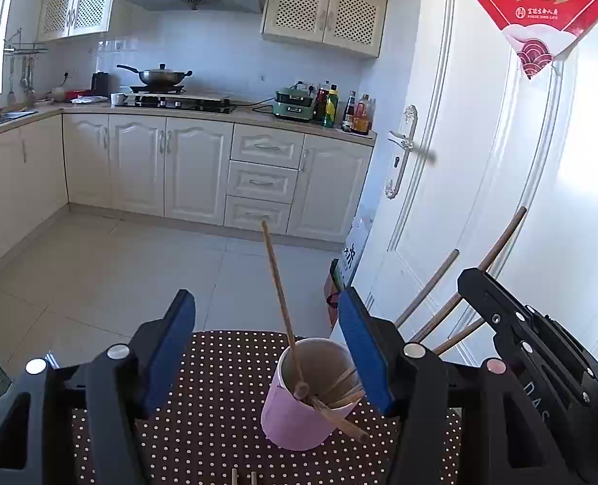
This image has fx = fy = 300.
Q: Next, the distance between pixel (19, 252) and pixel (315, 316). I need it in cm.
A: Roughly 170.0 cm in a straight line.
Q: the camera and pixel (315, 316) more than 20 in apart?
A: Yes.
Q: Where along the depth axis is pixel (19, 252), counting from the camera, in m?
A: I'd estimate 1.143 m.
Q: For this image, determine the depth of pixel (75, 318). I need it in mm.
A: About 984 mm from the camera.
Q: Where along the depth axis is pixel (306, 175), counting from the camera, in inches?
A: It's about 65.6 in away.
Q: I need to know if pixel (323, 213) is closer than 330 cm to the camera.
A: Yes.
